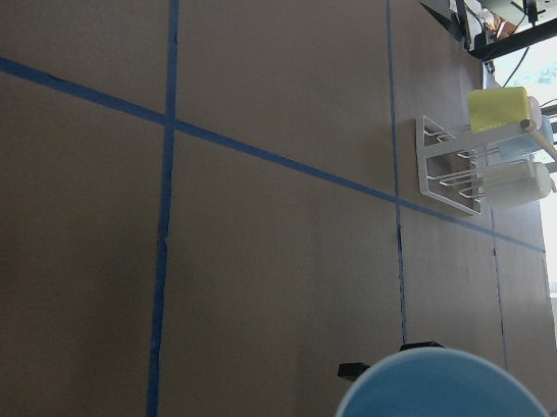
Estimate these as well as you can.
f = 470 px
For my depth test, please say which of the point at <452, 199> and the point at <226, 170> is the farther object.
the point at <452, 199>

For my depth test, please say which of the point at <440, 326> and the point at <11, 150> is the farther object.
the point at <440, 326>

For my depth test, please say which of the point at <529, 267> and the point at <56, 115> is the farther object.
the point at <529, 267>

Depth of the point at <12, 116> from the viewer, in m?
0.321 m

